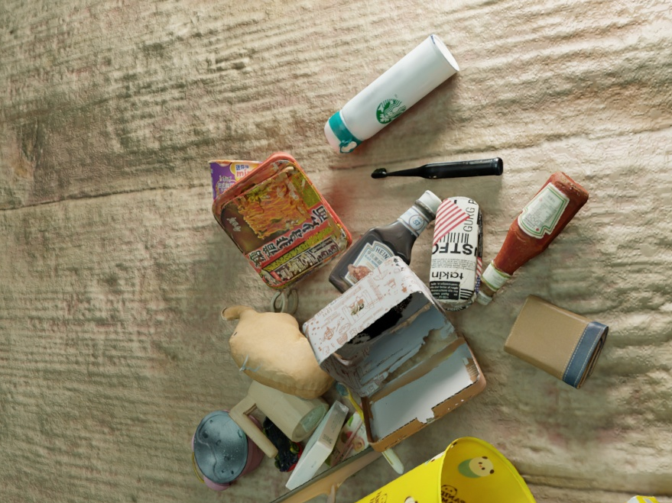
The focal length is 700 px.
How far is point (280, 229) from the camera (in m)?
1.067
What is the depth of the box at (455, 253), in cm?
98.2
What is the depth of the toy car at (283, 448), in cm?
113.0
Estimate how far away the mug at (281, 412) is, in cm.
109.4
